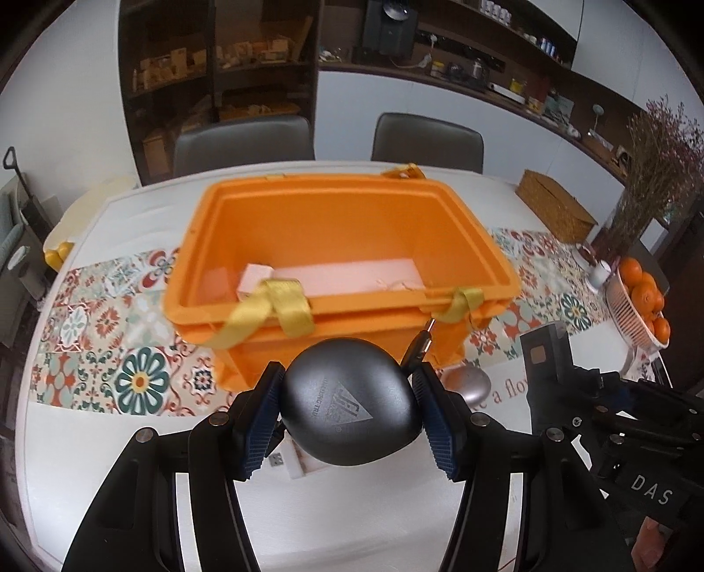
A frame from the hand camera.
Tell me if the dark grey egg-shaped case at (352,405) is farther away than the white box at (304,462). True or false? False
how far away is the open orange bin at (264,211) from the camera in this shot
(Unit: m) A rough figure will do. 0.29 m
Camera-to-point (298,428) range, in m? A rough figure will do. 0.10 m
